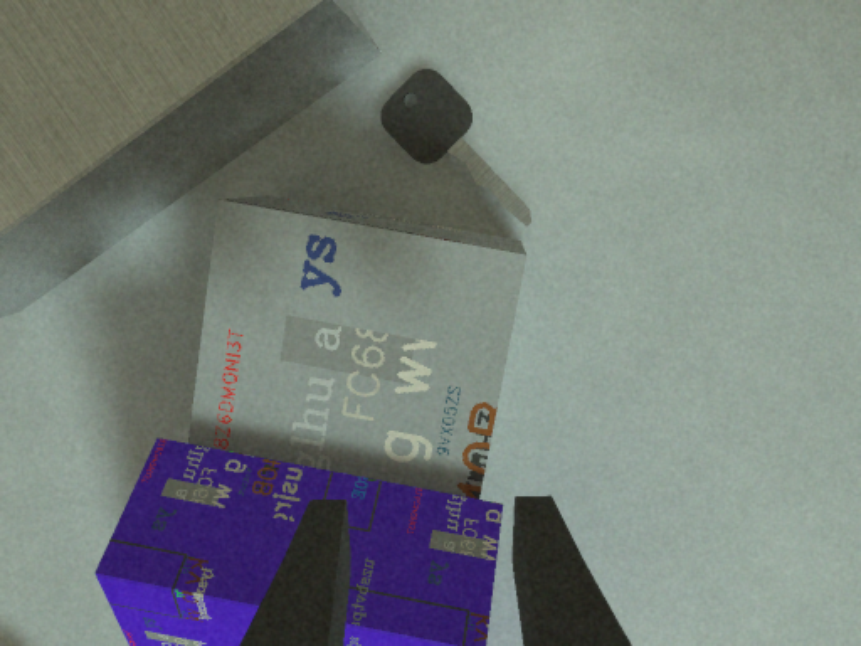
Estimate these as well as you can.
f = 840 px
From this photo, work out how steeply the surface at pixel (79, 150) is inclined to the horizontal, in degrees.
0 deg
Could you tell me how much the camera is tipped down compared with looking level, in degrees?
79 deg
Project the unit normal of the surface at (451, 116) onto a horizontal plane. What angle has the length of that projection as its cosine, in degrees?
90 deg
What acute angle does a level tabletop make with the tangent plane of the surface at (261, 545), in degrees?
52 deg
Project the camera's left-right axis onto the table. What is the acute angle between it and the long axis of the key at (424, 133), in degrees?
46 deg
